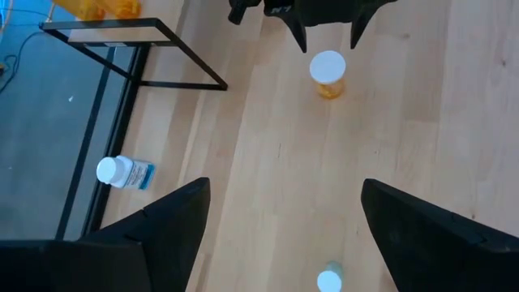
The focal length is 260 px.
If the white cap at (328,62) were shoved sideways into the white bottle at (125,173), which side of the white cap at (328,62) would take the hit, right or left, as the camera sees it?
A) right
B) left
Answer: B
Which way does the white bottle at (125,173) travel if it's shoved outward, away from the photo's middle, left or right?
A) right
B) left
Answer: B
